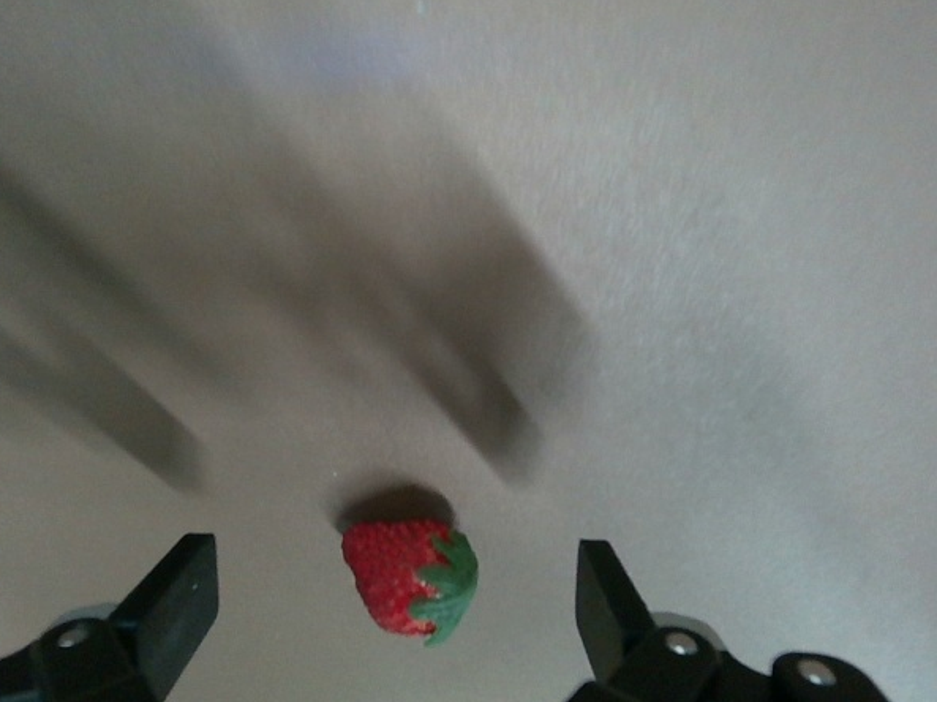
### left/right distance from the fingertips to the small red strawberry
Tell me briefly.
0.005 meters right.

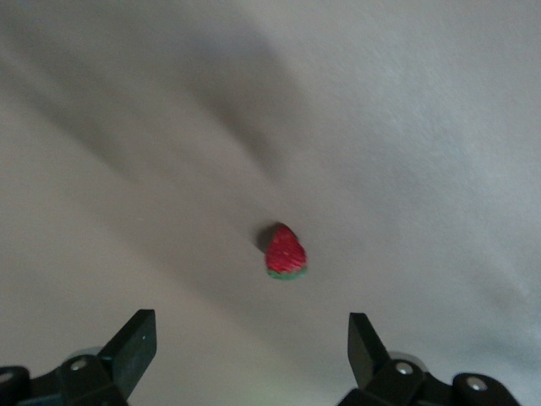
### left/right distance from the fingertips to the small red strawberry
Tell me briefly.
0.019 meters right.

